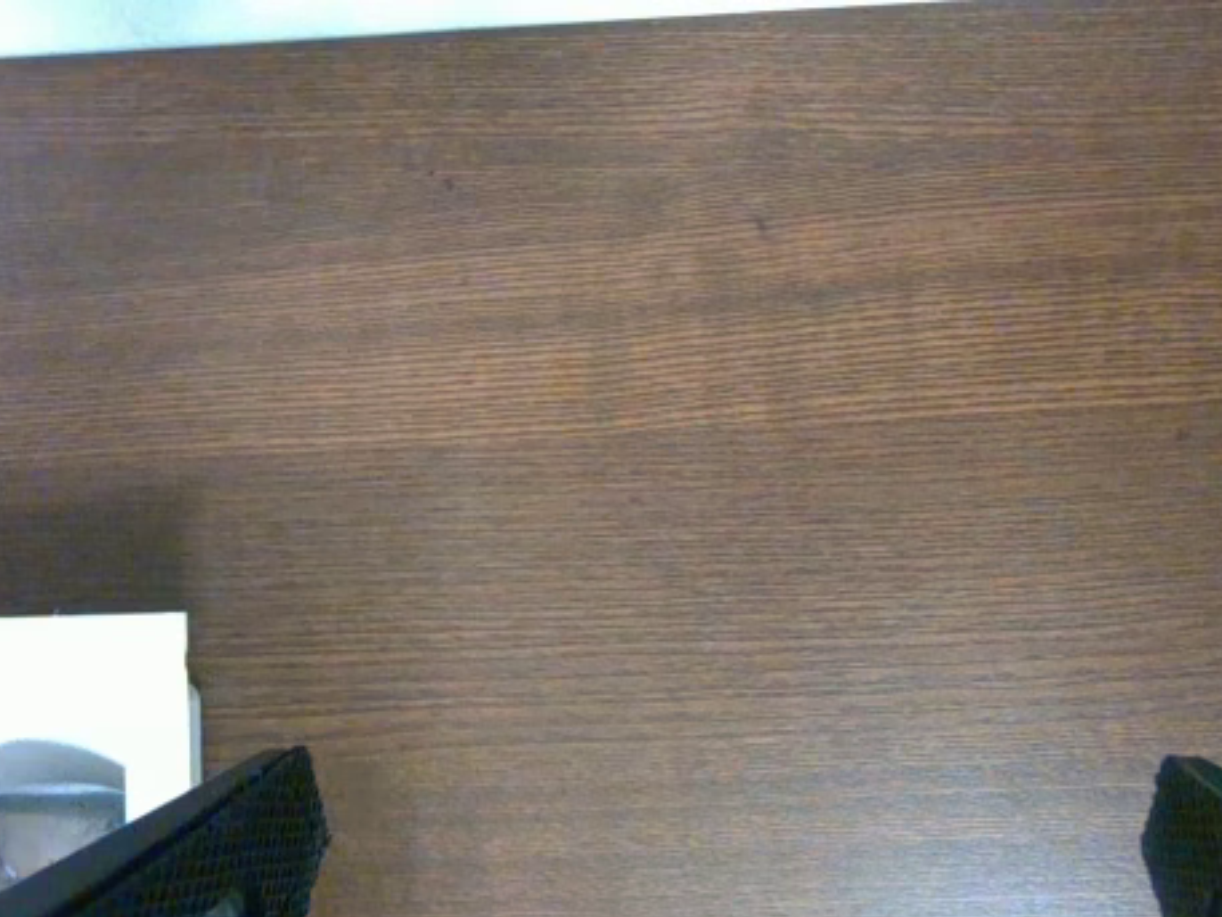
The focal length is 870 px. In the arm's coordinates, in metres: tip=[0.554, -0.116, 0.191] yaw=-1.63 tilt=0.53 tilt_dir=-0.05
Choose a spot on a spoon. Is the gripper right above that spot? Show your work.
Spoon: at (28, 824)
Going straight down, the gripper lands at: (729, 639)
Error right in the picture ≈ -0.229 m
Error up in the picture ≈ -0.063 m
Picture right, in the arm's axes = (cos(yaw), sin(yaw)) = (cos(-1.63), sin(-1.63)) = (-0.059, -0.998)
Picture up, in the arm's axes = (-sin(yaw), cos(yaw)) = (0.998, -0.059)
Move = error right * picture right + error up * picture up = -0.229 * (-0.059, -0.998) + (-0.063) * (0.998, -0.059) = (-0.049, 0.232) m
Target = tip + move = (0.554, -0.116) + (-0.049, 0.232) = (0.505, 0.116) m
Length of the move = sqrt((-0.049)^2 + 0.232^2) = 0.237 m
Lined up (within 0.02 m)? 0.237 >= 0.02, so no
